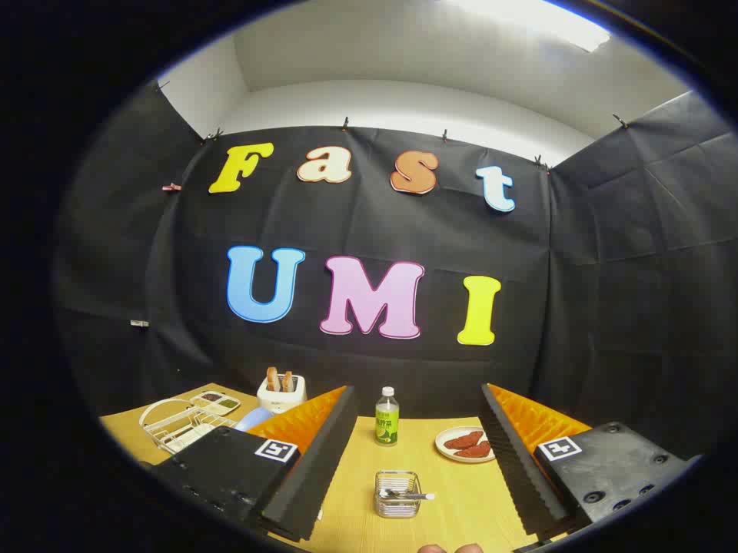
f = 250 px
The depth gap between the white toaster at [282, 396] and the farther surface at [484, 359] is 28.5 cm.
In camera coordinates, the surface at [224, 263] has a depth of 88.8 cm.
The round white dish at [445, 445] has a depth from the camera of 51.1 cm.
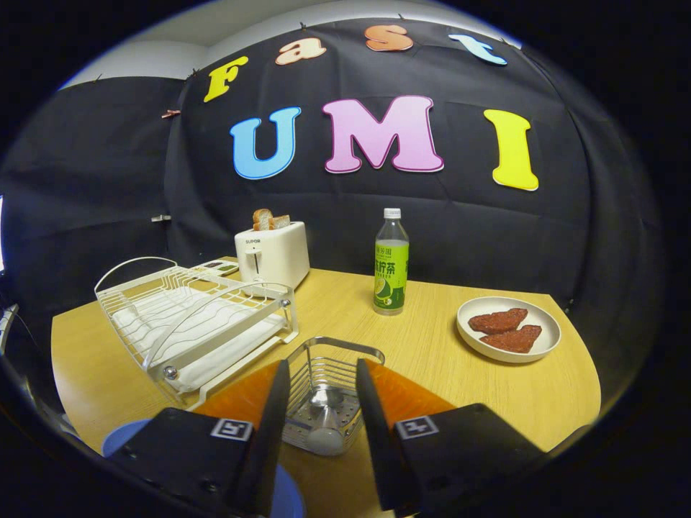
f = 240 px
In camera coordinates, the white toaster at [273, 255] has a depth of 46.7 cm.
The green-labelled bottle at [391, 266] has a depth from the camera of 39.8 cm.
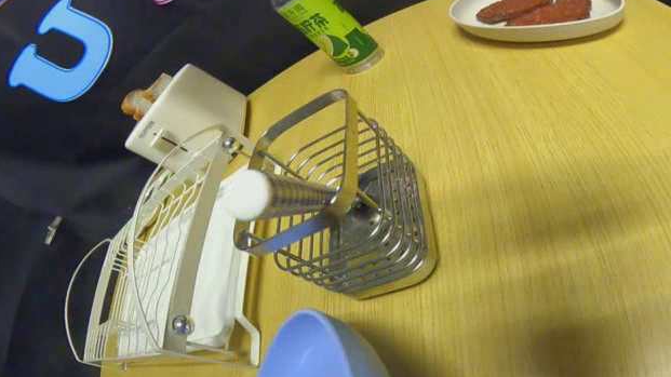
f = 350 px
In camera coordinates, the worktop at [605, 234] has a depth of 16.2 cm.
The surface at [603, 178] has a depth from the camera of 18.0 cm.
